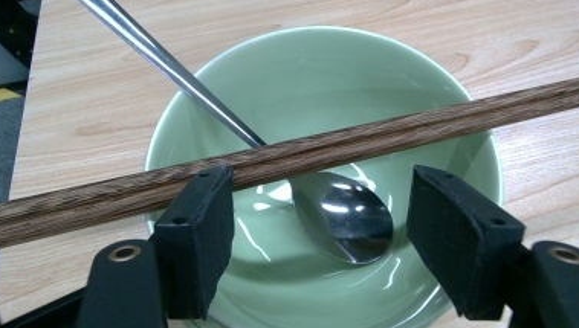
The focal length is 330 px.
Pick the farther one: point (31,305) or point (379,290).
point (31,305)
I'd like the distance from the camera to the metal spoon @ (347,217). (in meters) Just the number.
0.142
The pale green bowl @ (324,301): more than 0.06 metres from the lens or not?
Yes
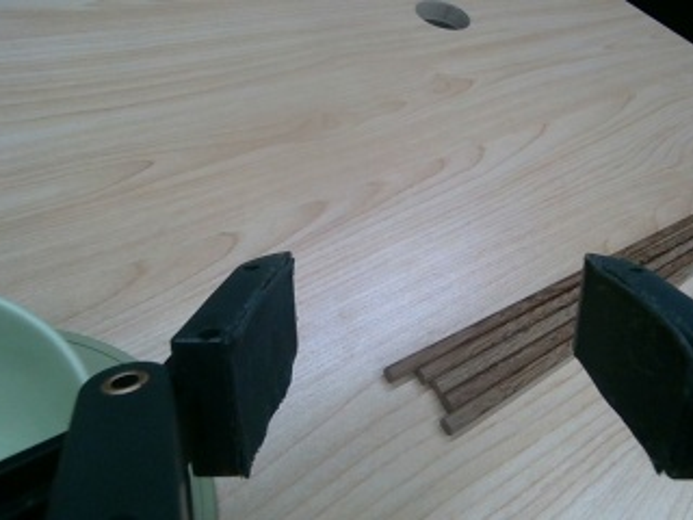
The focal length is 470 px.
Pick the farther one: point (224,94) or the chopsticks @ (538,334).
point (224,94)
I'd like the distance from the camera to point (486,343). (in meters) Just the number.
0.206
Point (161,397): more than 0.05 metres from the lens or not?
Yes
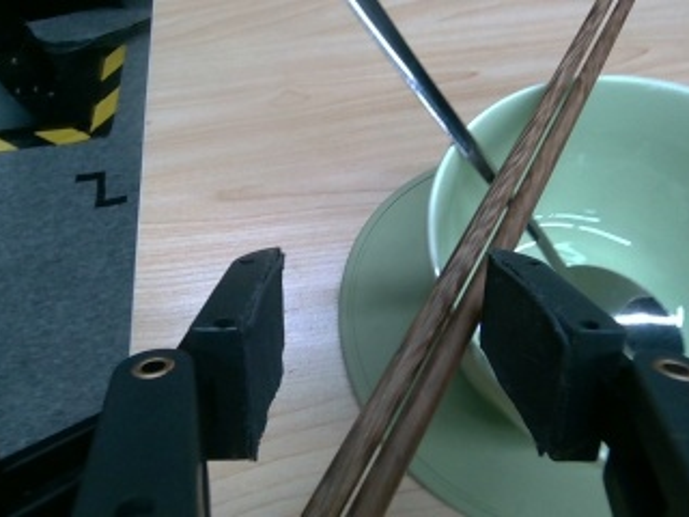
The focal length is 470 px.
Pick the farther one: point (675,266) or the chopsticks @ (485,227).
point (675,266)
I'd like the distance from the camera to point (627,227). (in meters) Just the number.
0.178
The bowl @ (679,203): more than 0.07 metres from the lens or not?
Yes
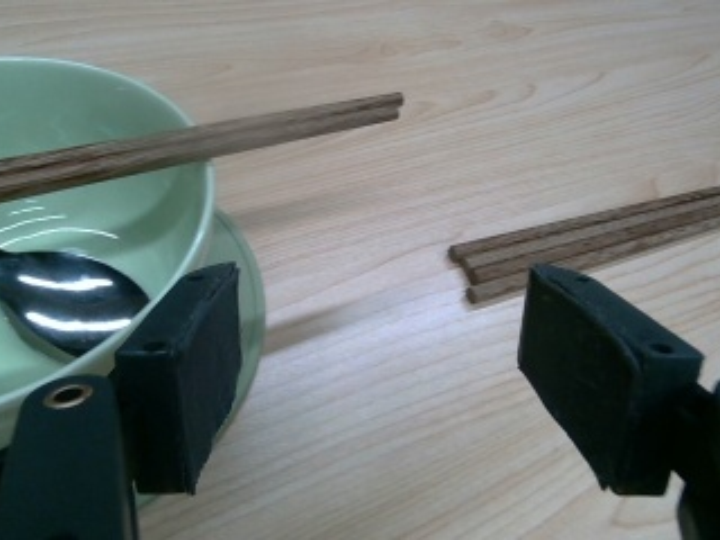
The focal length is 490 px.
Pick the farther one: the bowl @ (192,167) or point (592,489).
point (592,489)
I'd like the distance from the camera to point (138,131). (in meters) Just the number.
0.160
The spoon @ (64,300): more than 0.1 metres from the lens or not?
Yes
